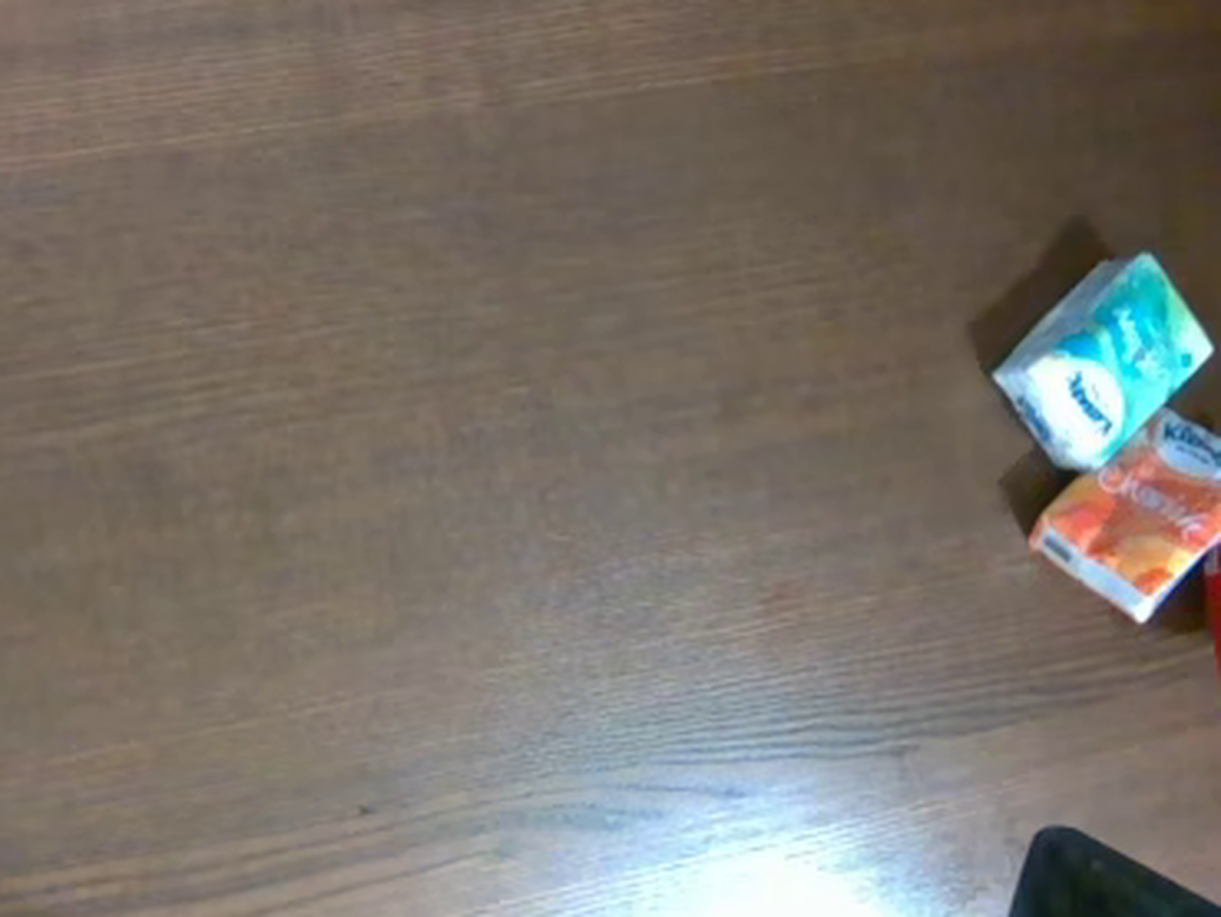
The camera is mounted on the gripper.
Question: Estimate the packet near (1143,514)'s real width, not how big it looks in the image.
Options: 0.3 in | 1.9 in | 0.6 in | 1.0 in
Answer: 1.9 in

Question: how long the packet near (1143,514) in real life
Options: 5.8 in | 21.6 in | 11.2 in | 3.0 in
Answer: 3.0 in

